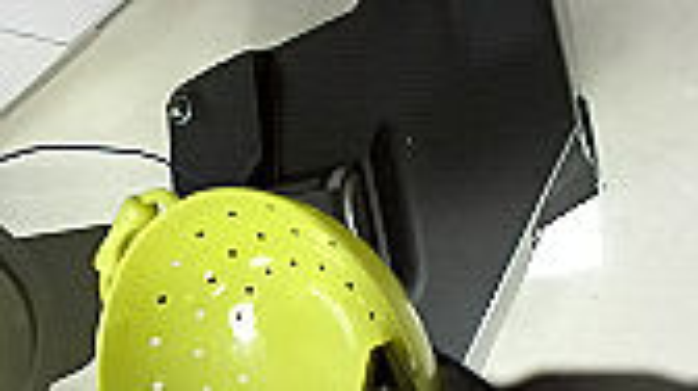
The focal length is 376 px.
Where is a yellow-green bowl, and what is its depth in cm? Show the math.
Location: (251, 301)
Opposite edges: (101, 289), (400, 289)
Apparent size = 400 - 101 = 299 px
True size ≈ 11.8 cm
Depth = focal length * true size / apparent size = 376 * 11.8 / 299 = 14.8 cm
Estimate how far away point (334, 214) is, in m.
0.396
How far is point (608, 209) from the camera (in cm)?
62.7
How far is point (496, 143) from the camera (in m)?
0.412
